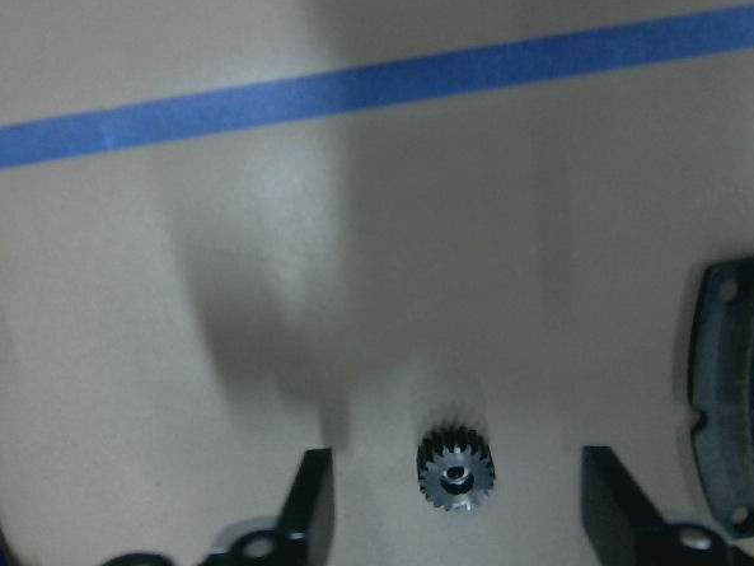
1. Tell me how far into the scene the small black gear at pixel (455, 464) sits, measured from the camera. Give it in meters.
0.163 m
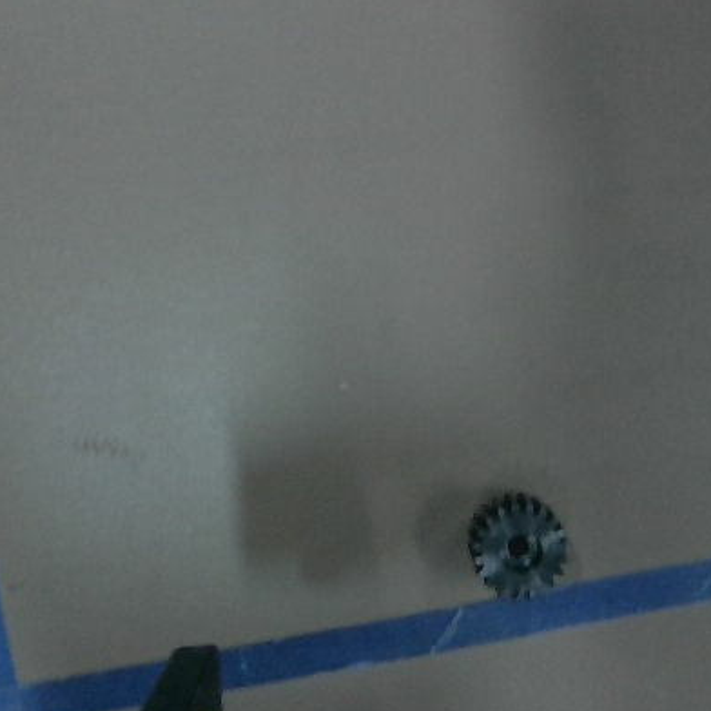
2. Tell me how far into the scene the small black gear at pixel (516, 532) sits, measured from the camera. Give it in meters.
0.190 m
